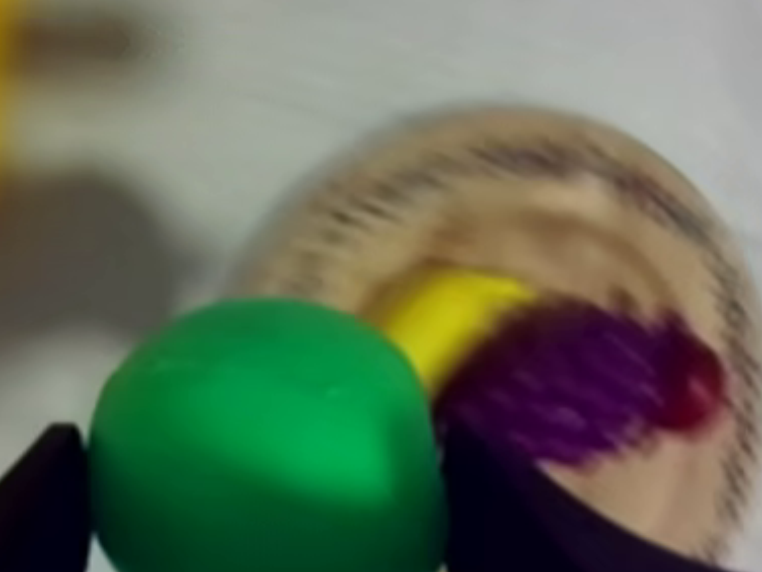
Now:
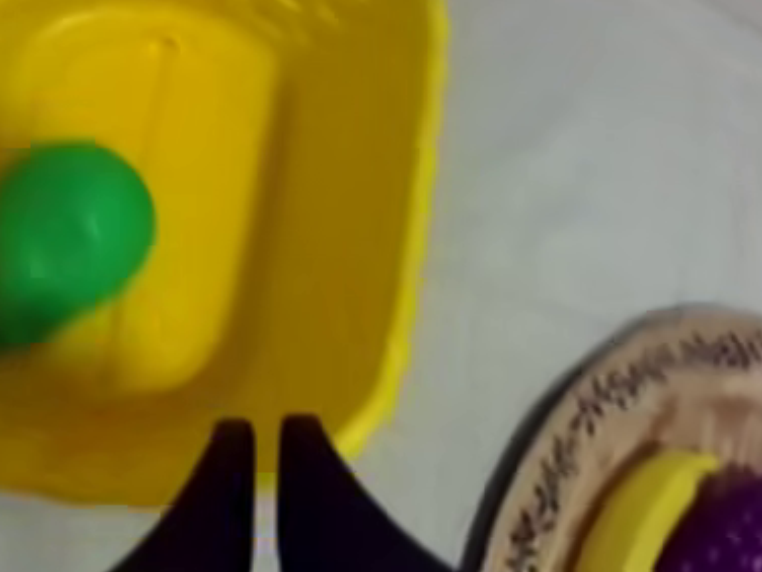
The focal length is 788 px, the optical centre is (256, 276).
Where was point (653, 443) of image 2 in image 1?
[436, 261]
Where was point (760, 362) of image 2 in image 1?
[586, 170]
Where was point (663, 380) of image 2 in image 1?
[445, 189]
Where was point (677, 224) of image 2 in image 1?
[476, 18]
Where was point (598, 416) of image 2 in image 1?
[357, 229]
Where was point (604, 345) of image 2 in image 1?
[370, 151]
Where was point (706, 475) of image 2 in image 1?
[512, 303]
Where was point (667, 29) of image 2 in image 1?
out of view
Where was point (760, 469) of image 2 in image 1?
[597, 301]
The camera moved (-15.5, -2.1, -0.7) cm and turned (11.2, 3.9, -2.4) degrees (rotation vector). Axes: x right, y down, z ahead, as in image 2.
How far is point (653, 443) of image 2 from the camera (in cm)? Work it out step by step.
Match in image 1: (436, 261)
Lens distortion: too large to triangulate
Estimated depth ≈ 37.8 cm
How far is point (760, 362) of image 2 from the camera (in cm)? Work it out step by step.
Match in image 1: (586, 170)
Lens distortion: too large to triangulate
Estimated depth ≈ 39.8 cm
